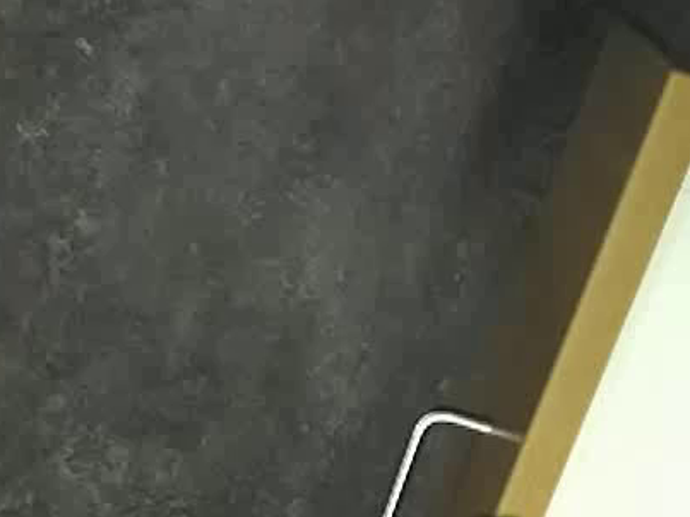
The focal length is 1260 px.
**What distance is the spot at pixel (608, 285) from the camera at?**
1.4 feet

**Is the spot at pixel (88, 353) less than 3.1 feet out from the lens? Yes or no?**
no

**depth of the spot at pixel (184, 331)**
4.5 feet

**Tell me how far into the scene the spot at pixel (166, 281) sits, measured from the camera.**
4.5 feet

